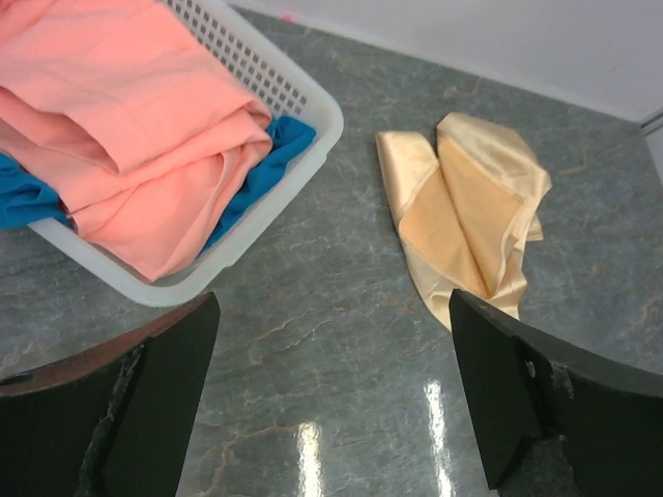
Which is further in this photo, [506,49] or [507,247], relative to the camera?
[506,49]

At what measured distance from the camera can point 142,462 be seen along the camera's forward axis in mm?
92

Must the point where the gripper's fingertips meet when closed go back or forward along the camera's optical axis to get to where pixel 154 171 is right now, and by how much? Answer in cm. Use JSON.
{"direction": "forward", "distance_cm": 17.2}

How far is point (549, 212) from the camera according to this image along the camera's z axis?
24.93 inches

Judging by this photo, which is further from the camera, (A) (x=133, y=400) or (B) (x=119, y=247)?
(B) (x=119, y=247)

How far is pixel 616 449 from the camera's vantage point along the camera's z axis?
0.061m

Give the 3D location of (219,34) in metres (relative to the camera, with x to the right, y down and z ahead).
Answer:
(-0.119, -0.217, 0.404)

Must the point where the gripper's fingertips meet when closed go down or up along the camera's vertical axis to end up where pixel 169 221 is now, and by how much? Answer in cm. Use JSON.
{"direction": "up", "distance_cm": 4.2}

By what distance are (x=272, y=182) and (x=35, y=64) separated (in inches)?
8.03

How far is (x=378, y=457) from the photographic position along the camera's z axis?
40.8 cm

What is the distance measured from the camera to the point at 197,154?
1.133ft

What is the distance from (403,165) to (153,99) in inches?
12.04

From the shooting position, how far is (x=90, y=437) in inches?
2.89

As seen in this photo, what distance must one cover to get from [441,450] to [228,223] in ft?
1.073

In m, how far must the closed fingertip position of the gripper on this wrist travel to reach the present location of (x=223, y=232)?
0.234

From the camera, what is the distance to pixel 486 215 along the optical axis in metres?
0.542

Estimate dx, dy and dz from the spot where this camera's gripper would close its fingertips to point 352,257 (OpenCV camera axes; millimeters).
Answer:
(20, -11, 324)

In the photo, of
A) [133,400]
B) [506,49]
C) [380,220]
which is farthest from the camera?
[506,49]

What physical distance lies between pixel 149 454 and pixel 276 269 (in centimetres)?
34.0

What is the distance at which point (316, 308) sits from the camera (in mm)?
436

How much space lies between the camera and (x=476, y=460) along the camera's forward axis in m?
0.446

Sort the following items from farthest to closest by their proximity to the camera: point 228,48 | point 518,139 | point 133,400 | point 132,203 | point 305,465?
point 518,139, point 228,48, point 305,465, point 132,203, point 133,400

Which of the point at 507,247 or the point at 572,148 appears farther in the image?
the point at 572,148

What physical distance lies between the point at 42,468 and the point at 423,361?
43.4cm

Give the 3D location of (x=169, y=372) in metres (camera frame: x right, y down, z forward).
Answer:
(-0.044, 0.032, 0.106)

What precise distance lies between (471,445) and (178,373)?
43.1 centimetres

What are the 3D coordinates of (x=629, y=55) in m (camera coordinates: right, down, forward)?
(0.495, -0.331, 0.681)
